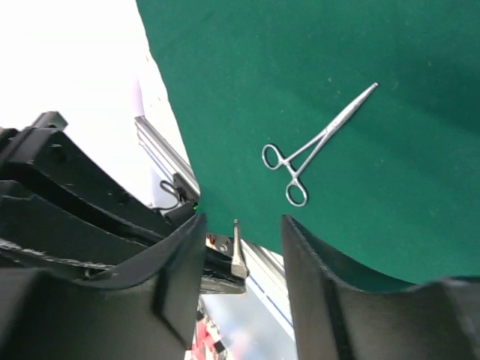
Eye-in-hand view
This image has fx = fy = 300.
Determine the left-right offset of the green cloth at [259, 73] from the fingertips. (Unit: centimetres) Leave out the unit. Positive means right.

1.4

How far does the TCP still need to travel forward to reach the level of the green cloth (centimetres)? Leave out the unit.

18.7

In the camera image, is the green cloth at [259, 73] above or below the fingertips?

above

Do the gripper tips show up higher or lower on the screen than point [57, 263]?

higher

